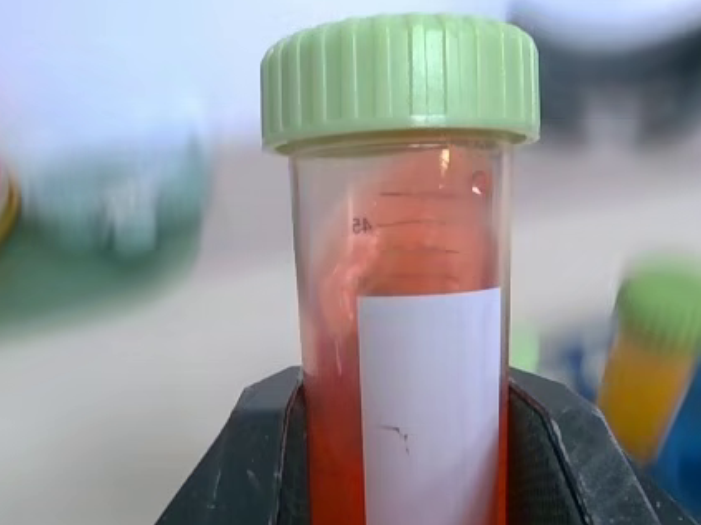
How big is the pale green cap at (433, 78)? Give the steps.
Real size ≈ 3.2 cm
Edge pixels: (262, 86), (538, 74)
Size in pixels = sqrt((538 - 262)^2 + (86 - 74)^2) = 276 px
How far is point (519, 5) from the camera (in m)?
0.55
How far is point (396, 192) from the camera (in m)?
0.07
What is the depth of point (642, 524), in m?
0.06
